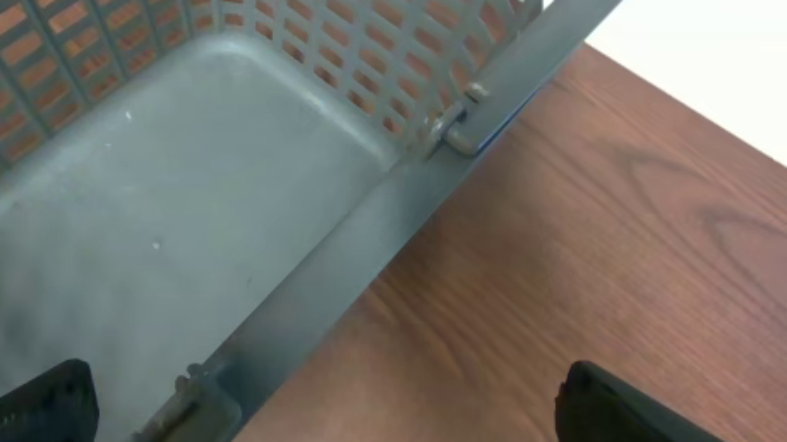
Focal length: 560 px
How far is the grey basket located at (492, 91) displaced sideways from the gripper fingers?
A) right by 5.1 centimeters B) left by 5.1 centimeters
A
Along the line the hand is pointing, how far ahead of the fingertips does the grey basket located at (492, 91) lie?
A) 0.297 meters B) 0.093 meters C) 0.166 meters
B
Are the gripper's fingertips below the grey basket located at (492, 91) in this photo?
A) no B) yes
B
